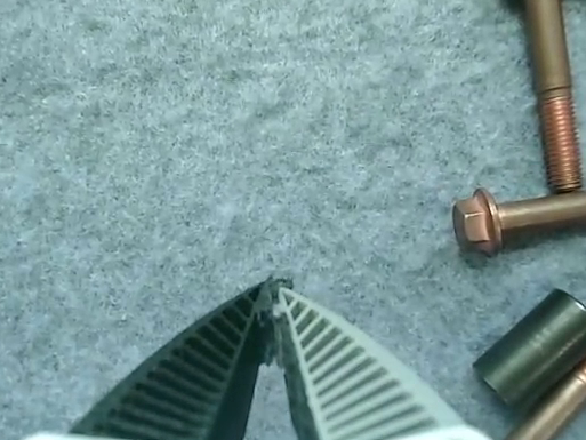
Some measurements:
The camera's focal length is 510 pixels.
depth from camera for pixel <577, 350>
14.2 centimeters
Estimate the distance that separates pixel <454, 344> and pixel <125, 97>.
13.8 centimeters
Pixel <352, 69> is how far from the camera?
16.9 centimeters
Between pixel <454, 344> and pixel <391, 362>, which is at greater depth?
pixel <454, 344>
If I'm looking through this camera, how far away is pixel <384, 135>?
16.6 centimeters
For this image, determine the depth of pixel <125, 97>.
18.2 centimeters
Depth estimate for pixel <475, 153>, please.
16.2 centimeters
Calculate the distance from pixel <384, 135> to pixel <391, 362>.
8.7 centimeters
